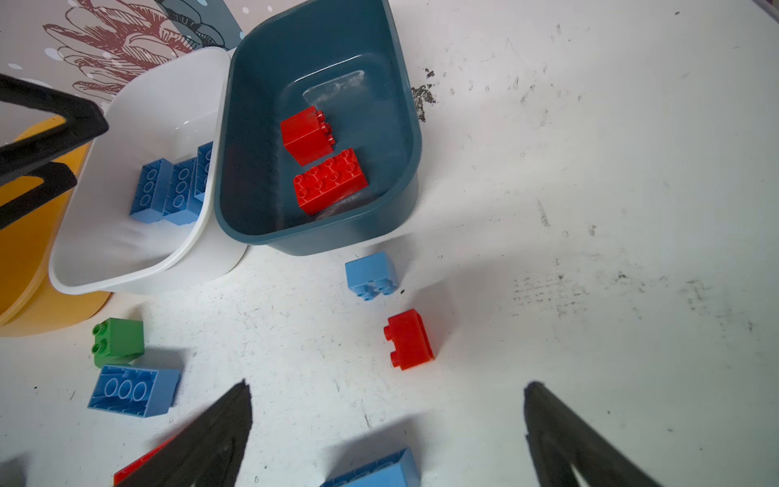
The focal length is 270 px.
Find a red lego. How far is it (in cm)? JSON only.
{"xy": [331, 181], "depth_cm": 24.2}
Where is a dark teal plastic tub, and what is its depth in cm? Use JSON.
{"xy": [320, 56], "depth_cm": 31.4}
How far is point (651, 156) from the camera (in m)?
0.206
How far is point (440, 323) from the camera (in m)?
0.202
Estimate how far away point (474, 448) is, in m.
0.171
